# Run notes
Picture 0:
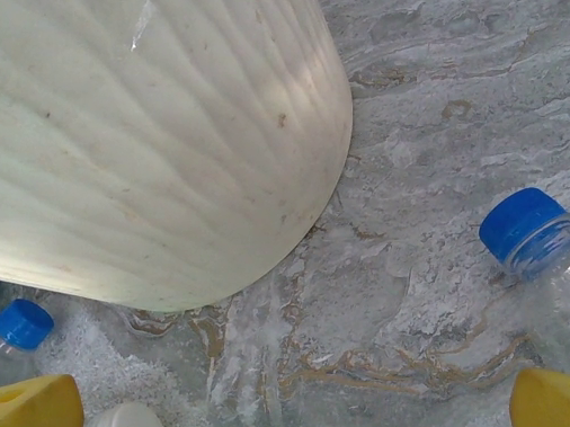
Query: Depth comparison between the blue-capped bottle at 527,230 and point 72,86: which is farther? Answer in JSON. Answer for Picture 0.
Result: {"estimate": "blue-capped bottle at 527,230"}
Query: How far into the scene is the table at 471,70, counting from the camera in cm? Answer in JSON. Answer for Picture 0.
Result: {"estimate_cm": 23.4}
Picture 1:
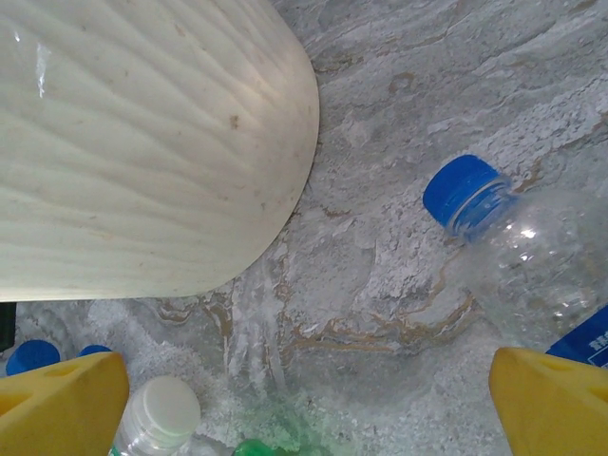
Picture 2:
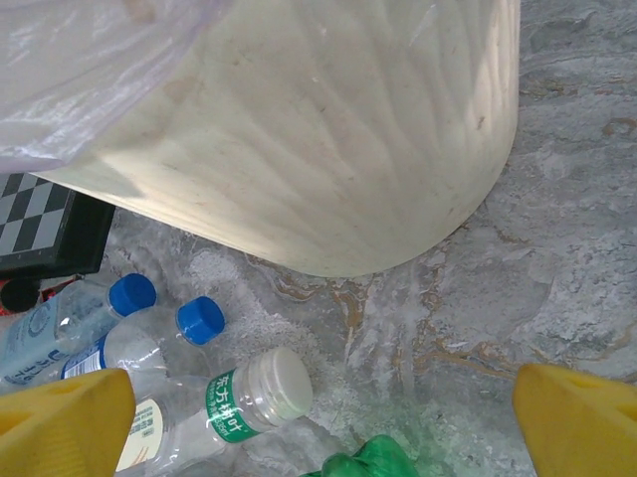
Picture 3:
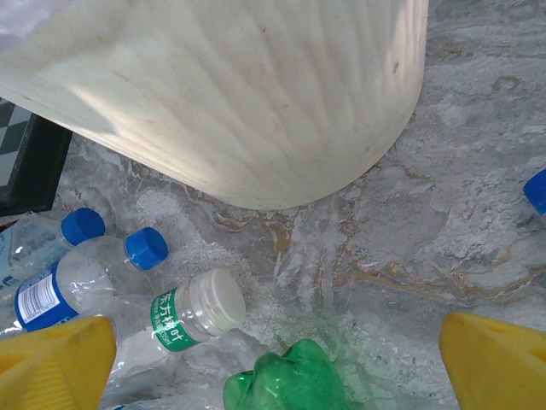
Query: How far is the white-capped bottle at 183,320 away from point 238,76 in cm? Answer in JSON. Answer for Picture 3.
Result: {"estimate_cm": 15.1}
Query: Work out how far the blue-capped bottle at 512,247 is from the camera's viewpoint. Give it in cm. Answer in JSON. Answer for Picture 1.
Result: {"estimate_cm": 15.7}
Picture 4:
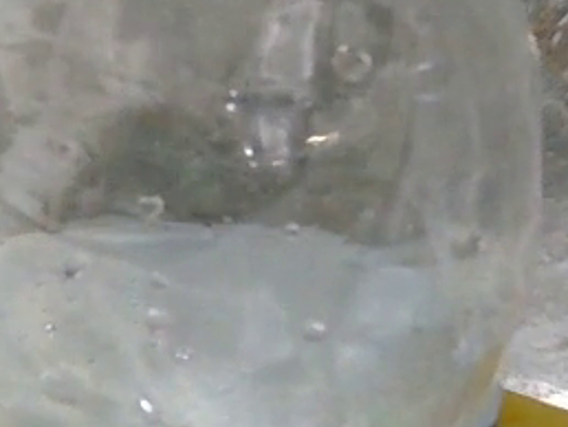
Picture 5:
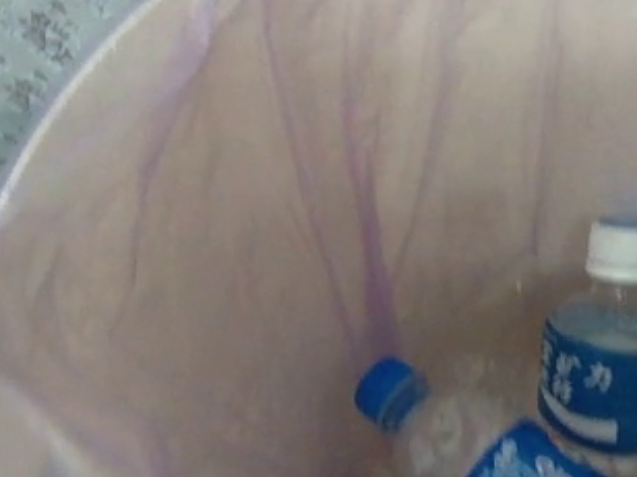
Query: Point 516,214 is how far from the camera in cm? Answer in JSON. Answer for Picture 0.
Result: {"estimate_cm": 16.0}
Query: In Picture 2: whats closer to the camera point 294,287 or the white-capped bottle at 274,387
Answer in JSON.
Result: {"estimate": "white-capped bottle at 274,387"}
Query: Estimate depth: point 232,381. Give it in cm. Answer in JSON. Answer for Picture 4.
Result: {"estimate_cm": 5.8}
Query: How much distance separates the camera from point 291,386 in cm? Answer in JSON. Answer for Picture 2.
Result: {"estimate_cm": 20.9}
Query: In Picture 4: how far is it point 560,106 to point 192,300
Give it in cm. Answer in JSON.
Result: {"estimate_cm": 8.3}
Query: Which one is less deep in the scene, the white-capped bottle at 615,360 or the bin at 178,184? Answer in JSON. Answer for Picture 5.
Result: {"estimate": "bin"}
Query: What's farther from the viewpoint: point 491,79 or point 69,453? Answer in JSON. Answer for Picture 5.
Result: {"estimate": "point 491,79"}
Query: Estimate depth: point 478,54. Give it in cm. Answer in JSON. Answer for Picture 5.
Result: {"estimate_cm": 28.6}
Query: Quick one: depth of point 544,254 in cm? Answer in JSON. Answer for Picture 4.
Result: {"estimate_cm": 13.1}
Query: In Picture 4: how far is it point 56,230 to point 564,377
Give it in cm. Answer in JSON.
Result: {"estimate_cm": 9.6}
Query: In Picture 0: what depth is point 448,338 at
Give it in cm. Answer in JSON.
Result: {"estimate_cm": 18.7}
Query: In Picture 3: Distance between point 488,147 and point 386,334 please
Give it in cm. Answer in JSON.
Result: {"estimate_cm": 13.0}
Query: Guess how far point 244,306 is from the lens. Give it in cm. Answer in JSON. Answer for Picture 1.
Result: {"estimate_cm": 23.1}
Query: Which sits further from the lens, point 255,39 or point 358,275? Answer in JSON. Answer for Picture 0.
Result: {"estimate": "point 358,275"}
